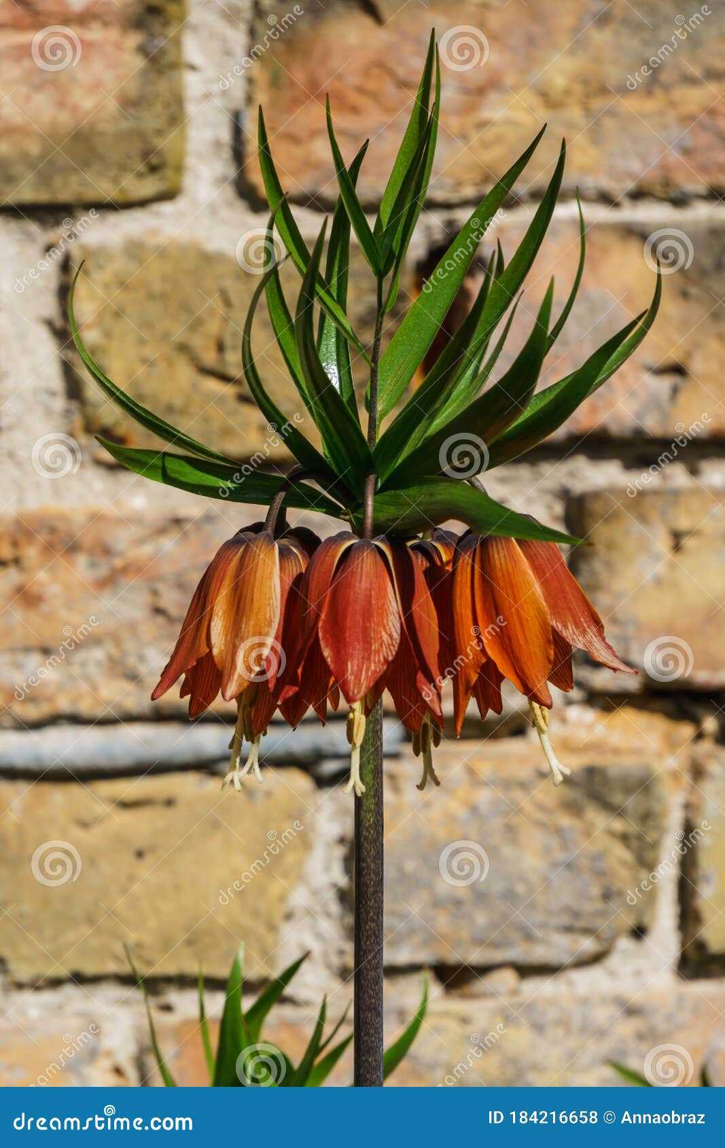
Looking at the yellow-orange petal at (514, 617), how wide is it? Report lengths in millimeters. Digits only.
23
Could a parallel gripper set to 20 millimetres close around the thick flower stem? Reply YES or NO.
YES.
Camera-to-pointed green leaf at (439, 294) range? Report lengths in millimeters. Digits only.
545
